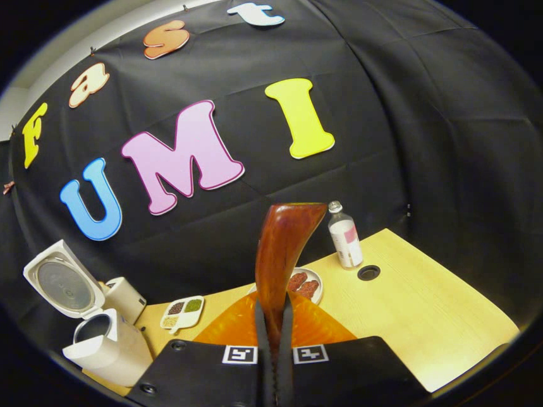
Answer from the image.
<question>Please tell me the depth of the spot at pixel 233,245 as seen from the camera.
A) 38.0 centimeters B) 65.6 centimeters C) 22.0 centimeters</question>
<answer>B)</answer>
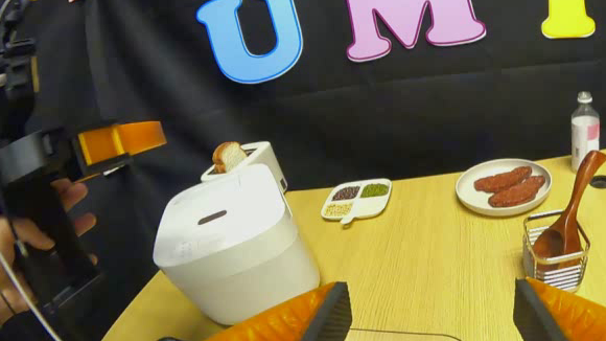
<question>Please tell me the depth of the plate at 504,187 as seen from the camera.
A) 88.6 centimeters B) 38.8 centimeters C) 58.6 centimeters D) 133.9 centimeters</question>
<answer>C)</answer>
